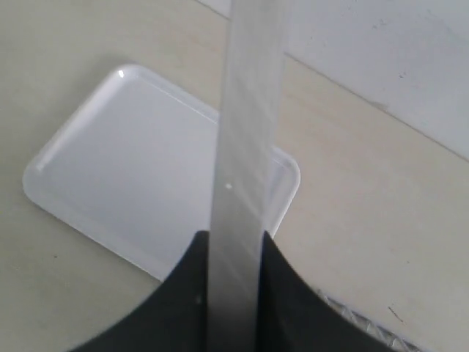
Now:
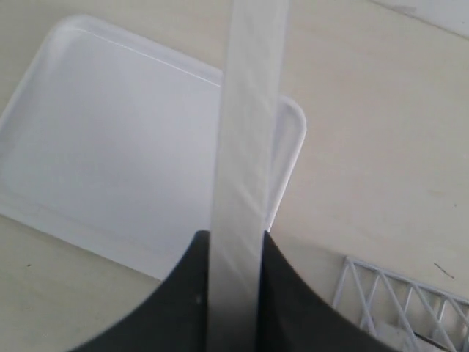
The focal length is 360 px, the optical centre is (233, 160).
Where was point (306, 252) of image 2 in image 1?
hidden
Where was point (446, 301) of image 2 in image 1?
[396, 339]
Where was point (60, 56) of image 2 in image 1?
[114, 92]
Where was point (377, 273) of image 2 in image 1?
[343, 307]
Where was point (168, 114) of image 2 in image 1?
[193, 152]
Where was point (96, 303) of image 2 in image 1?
[108, 298]
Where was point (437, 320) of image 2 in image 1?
out of view
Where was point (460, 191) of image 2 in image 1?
[412, 251]
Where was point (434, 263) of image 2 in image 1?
[389, 307]
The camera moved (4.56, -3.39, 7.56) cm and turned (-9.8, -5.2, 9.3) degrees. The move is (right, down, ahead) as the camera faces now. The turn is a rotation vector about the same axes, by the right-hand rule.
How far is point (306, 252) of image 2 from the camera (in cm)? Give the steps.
Match in image 1: hidden, so can't triangulate
Depth ≈ 32.8 cm
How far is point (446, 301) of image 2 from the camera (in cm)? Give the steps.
Match in image 1: (396, 339)
Lens distortion: small
Without the rotation = (396, 339) rotated by (9.8, 5.2, -9.3) degrees = (447, 244)
Shift in y = 244 − 301 = -57 px
Pixels from centre = 244 − 160 = 84 px
Depth = (focal length × move down − pixels from centre × move ahead) ÷ shift = (360 × (-3.39) − 84 × 7.56) ÷ (-57) = (-1220.4 − 635.04) ÷ (-57) = -1855.44 ÷ (-57) = 32.6 cm
